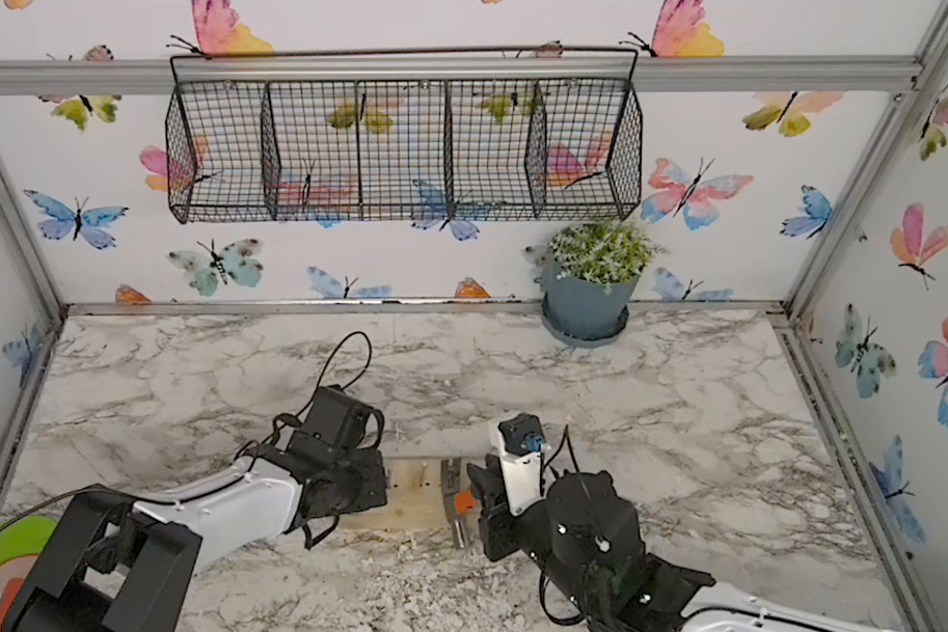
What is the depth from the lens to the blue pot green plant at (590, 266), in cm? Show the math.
Actual size ≈ 14.0 cm
Opposite edges: (544, 247), (636, 286)
Size in the image = sqrt((636 - 544)^2 + (286 - 247)^2) = 100 px
Focal length ≈ 780 px
Depth = focal length * actual size / size in the image = 780 * 14.0 / 100 = 109.2 cm
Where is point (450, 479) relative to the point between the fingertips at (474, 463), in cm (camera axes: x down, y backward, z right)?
3.3, -12.7, -1.5
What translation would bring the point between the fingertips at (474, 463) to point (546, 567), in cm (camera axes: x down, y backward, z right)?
7.9, 13.0, 5.1
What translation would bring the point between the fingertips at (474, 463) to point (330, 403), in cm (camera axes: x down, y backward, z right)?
-6.5, 5.2, -14.8
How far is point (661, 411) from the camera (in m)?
1.109
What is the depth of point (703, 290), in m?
1.261
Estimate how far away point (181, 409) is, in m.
1.117
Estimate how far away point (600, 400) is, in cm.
112.9
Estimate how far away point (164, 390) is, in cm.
113.5
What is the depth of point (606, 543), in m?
0.610
